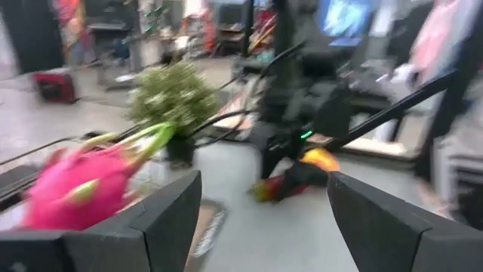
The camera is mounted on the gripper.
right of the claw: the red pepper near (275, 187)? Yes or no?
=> Yes
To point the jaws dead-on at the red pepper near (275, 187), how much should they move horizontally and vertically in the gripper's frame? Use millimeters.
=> 47 right / 182 down
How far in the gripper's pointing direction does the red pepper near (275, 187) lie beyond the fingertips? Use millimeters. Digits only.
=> 293
